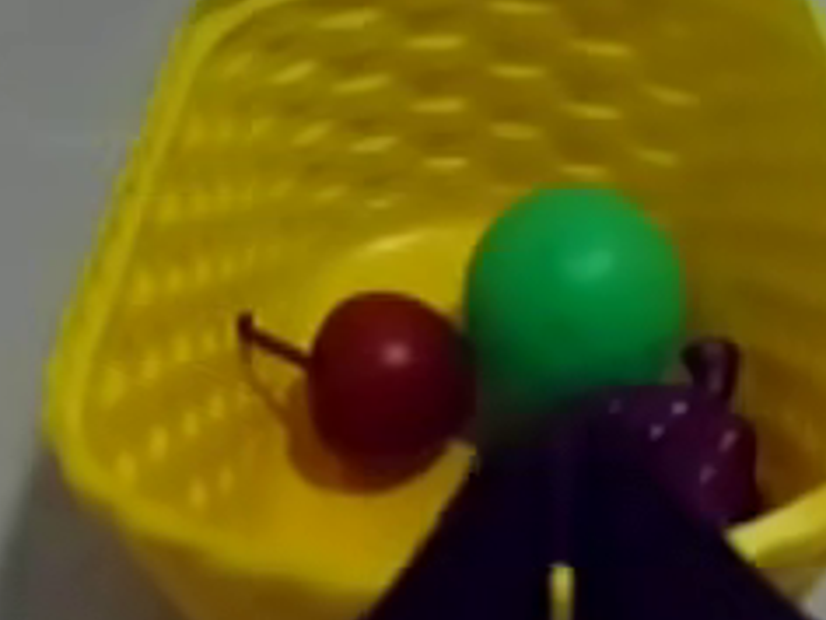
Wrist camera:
what is distance of the green fruit to the camera
(in mm) Return JSON.

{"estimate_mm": 380}

what is distance of the yellow basket to the camera
(in mm) Return JSON.

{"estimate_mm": 440}

Would you mind estimating how wide the green fruit is? (in mm) Return JSON.

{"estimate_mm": 64}

Distance of the green fruit @ (575, 285) relative to the yellow basket @ (414, 75)? (in mm) Return JSON.

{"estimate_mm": 99}

